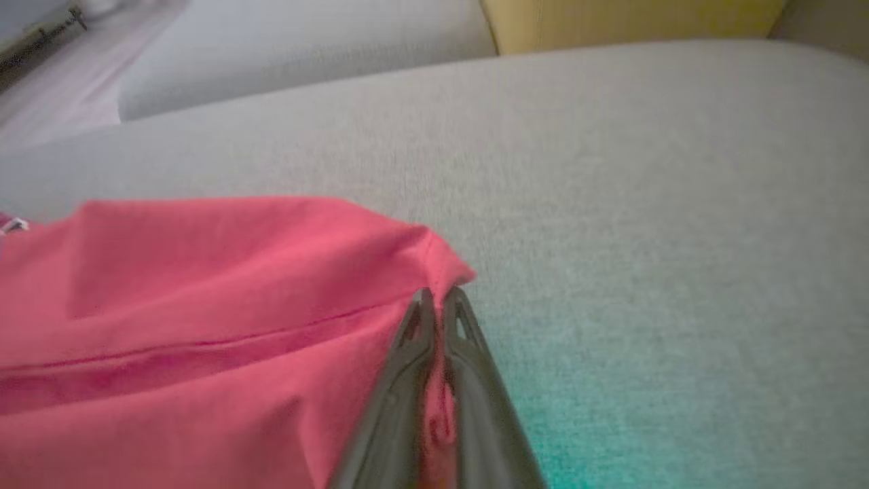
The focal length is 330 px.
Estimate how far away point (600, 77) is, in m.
0.232
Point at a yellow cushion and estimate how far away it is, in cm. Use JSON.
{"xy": [535, 24], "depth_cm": 37.4}
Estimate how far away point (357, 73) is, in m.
0.426
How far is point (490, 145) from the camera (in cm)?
19.2
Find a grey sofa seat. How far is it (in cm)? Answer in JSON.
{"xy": [635, 175], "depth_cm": 16.7}
